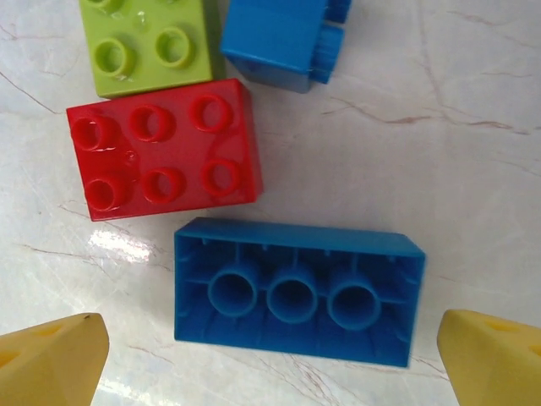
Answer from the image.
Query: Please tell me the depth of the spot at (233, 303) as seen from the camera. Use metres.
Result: 0.093 m
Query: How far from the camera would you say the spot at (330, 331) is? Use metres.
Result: 0.091 m
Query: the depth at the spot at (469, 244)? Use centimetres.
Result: 10.1 cm
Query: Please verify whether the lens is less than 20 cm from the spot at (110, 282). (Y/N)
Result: Y
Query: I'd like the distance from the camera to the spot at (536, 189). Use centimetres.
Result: 9.6 cm
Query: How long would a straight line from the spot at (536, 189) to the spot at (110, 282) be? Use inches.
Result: 5.5 in
